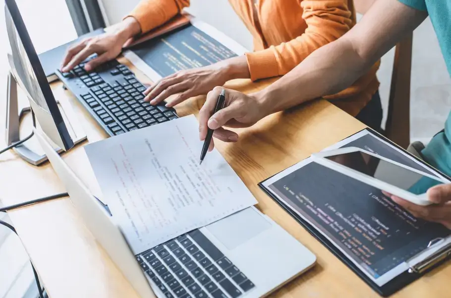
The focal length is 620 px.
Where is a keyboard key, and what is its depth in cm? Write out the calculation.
Pixel: (206, 245)
Edge pixels: (191, 231), (220, 258)
Apparent span = √((220 − 191)² + (258 − 231)²) = 40 px
Actual span ≈ 6.2 cm
Distance = focal length × actual span / apparent span = 620 × 6.2 / 40 = 96.1 cm
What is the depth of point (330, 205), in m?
0.992
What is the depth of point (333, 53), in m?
1.246
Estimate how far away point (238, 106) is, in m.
1.140
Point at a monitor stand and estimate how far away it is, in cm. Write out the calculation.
Pixel: (19, 116)
Edge pixels: (6, 111), (76, 144)
Apparent span = √((76 − 6)² + (144 − 111)²) = 77 px
Actual span ≈ 15.4 cm
Distance = focal length × actual span / apparent span = 620 × 15.4 / 77 = 124.0 cm
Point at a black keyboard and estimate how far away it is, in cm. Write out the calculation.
Pixel: (115, 97)
Edge pixels: (56, 71), (176, 118)
Apparent span = √((176 − 56)² + (118 − 71)²) = 129 px
Actual span ≈ 26.5 cm
Distance = focal length × actual span / apparent span = 620 × 26.5 / 129 = 127.4 cm
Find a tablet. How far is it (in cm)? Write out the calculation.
Pixel: (380, 173)
Edge pixels: (312, 154), (445, 183)
Apparent span = √((445 − 312)² + (183 − 154)²) = 136 px
Actual span ≈ 21.2 cm
Distance = focal length × actual span / apparent span = 620 × 21.2 / 136 = 96.6 cm
